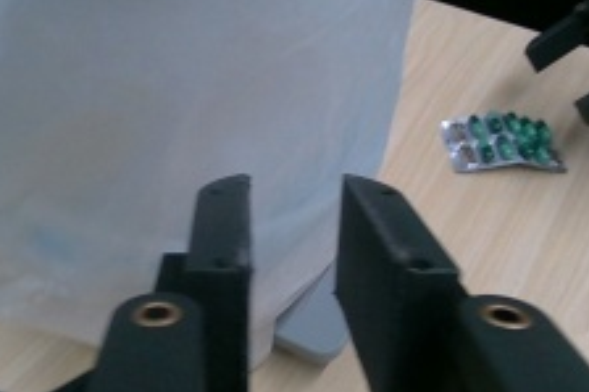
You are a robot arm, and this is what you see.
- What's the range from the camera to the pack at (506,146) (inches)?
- About 16.2 in.
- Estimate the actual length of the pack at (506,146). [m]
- It measures roughly 0.076 m.
